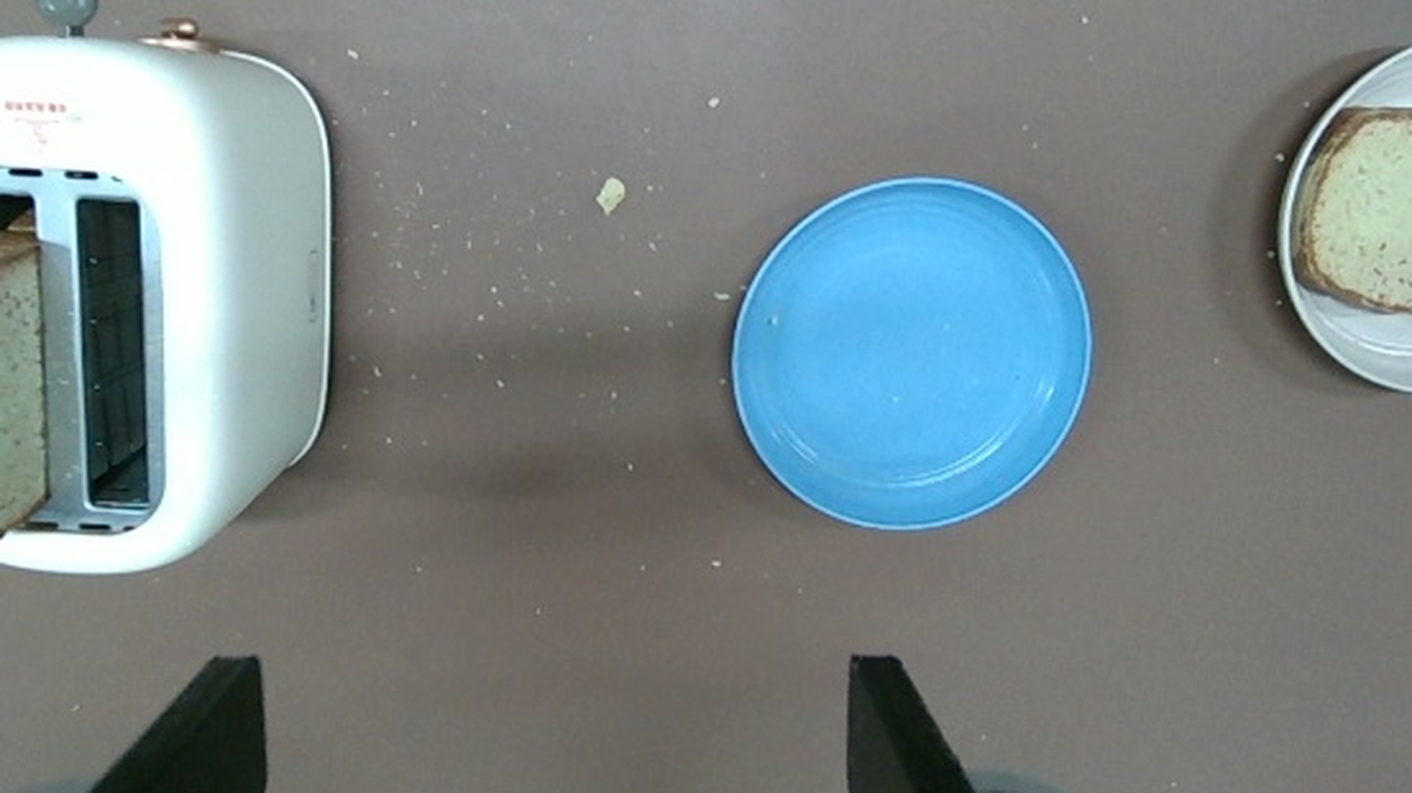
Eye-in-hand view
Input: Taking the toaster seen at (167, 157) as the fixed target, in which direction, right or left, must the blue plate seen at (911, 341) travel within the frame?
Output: left
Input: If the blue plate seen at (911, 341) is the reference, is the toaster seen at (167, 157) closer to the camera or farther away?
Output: closer
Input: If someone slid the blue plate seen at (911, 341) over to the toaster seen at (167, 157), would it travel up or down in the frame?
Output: up
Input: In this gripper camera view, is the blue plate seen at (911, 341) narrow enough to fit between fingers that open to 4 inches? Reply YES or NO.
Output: NO
